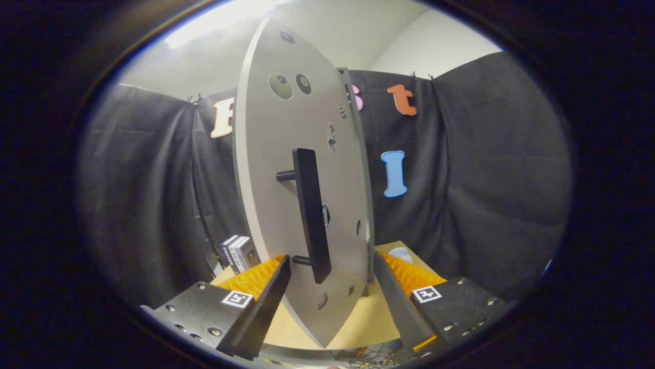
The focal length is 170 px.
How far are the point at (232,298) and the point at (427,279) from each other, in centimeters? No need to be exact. 12 centimeters
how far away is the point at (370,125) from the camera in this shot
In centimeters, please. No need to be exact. 86 centimeters
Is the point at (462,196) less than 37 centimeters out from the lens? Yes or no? No
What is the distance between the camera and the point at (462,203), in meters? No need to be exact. 0.82 meters
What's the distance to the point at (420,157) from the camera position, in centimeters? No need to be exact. 92 centimeters
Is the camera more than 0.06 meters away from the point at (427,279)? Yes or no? Yes
